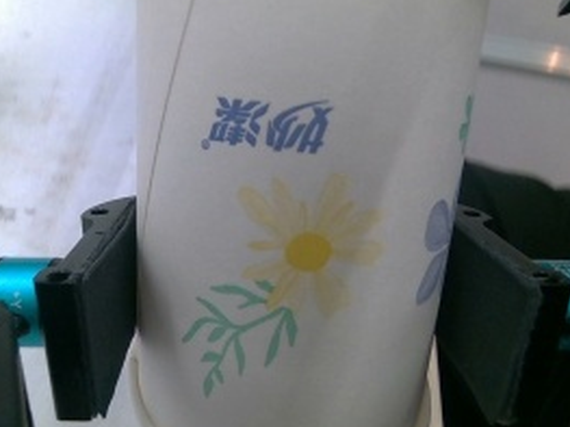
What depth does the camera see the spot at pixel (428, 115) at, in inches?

~2.5 in

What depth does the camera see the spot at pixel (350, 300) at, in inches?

~2.6 in

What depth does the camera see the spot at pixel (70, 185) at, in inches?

~7.7 in

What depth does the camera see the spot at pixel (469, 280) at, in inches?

~3.0 in

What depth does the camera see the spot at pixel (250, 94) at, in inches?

~2.3 in

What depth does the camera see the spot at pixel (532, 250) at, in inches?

~12.2 in

